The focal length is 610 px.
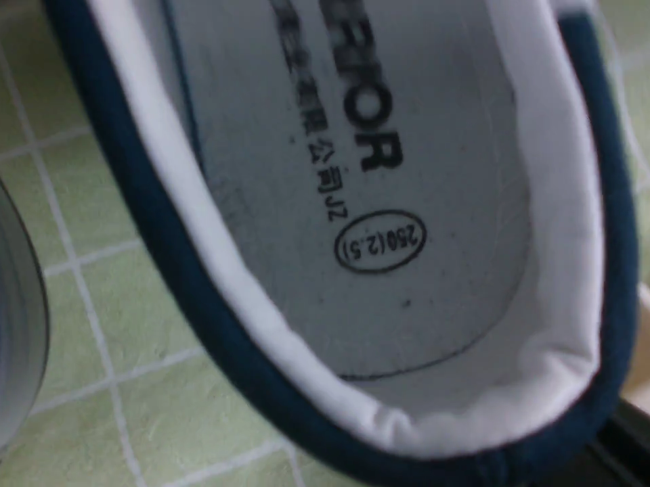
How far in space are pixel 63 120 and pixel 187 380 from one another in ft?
0.311

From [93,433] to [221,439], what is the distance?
4.1 cm

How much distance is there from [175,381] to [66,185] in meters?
0.074

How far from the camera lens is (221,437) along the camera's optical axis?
0.199m

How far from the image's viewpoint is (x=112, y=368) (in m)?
0.195

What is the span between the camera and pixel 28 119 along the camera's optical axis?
19.5 cm

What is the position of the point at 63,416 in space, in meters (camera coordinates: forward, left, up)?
(0.193, 0.085, -0.056)

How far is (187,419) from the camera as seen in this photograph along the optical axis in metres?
0.198

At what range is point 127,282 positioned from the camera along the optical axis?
197 mm

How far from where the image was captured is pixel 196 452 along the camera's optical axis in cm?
19.8

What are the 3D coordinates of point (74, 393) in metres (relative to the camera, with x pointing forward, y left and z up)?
(0.194, 0.081, -0.049)

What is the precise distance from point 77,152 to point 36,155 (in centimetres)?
1.3

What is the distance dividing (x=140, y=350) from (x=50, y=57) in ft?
0.330

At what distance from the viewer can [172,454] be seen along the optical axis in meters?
0.197

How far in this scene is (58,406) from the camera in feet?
0.634

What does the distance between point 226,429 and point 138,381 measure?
0.033 meters

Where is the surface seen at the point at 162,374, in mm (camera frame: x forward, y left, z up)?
(197, 53, -43)

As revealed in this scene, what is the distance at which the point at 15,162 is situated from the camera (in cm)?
19.4
